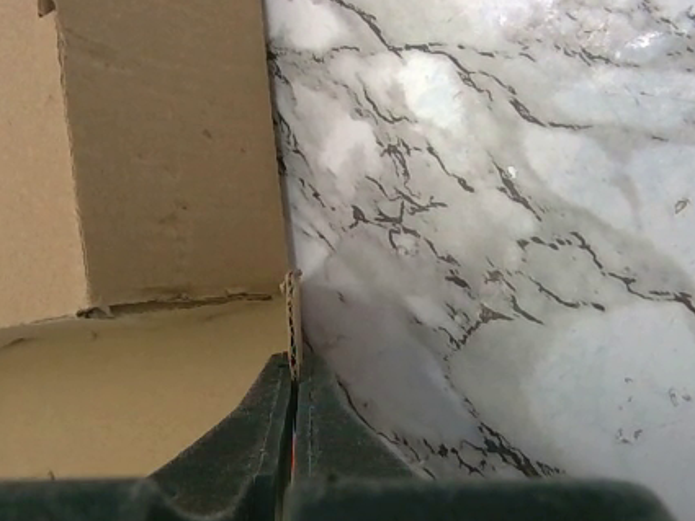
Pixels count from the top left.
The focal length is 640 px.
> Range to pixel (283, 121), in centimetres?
17.7 cm
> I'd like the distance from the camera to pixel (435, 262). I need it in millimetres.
152 mm
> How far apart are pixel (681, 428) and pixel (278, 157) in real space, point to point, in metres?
0.117 m
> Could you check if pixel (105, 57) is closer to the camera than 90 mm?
No
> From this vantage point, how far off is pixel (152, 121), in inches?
5.5 in
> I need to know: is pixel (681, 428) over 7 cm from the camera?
Yes
